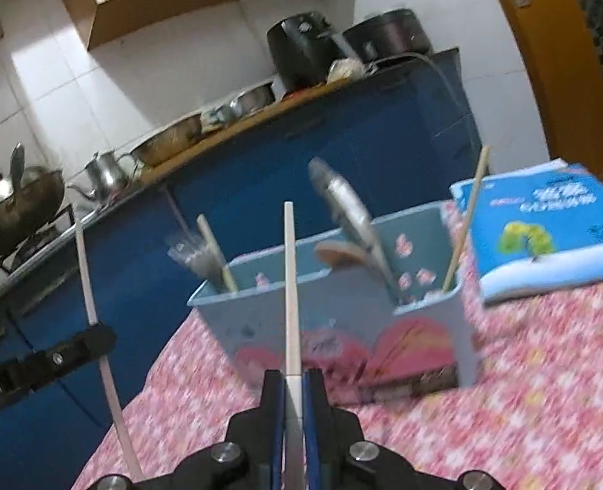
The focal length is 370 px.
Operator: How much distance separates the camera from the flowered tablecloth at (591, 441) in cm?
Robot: approx. 13.7 centimeters
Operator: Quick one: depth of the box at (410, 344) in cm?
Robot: approx. 22.1 centimeters
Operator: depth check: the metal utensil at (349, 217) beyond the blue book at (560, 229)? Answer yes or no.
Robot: no
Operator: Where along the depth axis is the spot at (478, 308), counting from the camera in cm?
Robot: approx. 28.8 centimeters
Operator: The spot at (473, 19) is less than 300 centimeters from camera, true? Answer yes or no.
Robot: yes
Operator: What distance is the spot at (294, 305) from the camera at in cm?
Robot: approx. 14.9 centimeters
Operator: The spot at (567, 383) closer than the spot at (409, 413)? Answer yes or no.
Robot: yes
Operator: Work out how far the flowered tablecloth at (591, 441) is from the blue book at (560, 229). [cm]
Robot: approx. 23.8 centimeters
